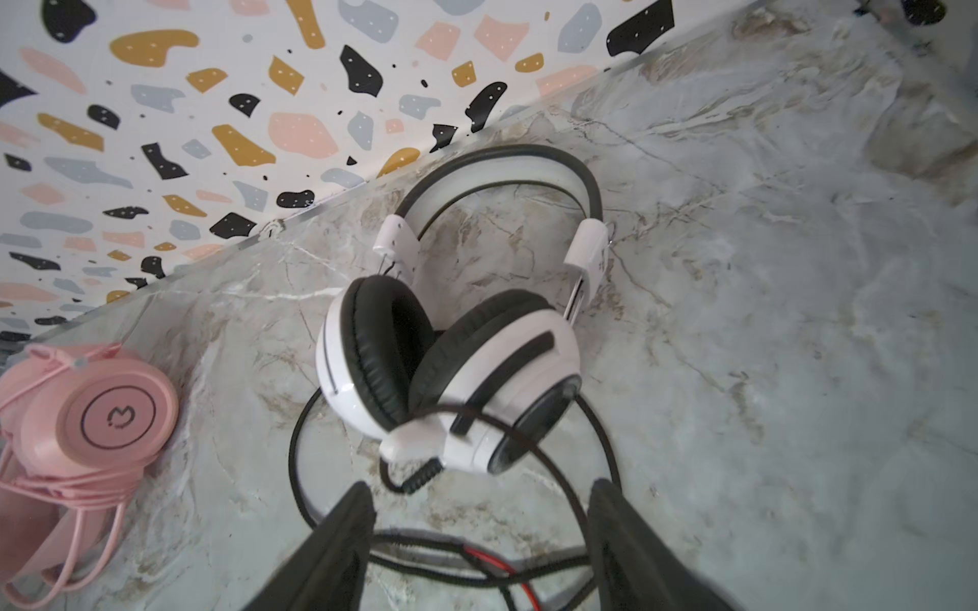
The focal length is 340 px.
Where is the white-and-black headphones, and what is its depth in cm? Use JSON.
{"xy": [500, 363], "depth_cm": 15.3}
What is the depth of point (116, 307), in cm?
48.8
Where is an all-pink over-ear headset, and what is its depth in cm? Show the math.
Pixel: (86, 404)
Edges: (89, 345), (89, 582)
Size in pixels = 582 - 345 = 237 px
Actual size ≈ 20.9 cm
Depth = focal length × actual size / size in pixels = 340 × 20.9 / 237 = 30.0 cm
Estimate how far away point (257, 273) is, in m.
0.393
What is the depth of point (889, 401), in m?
0.172
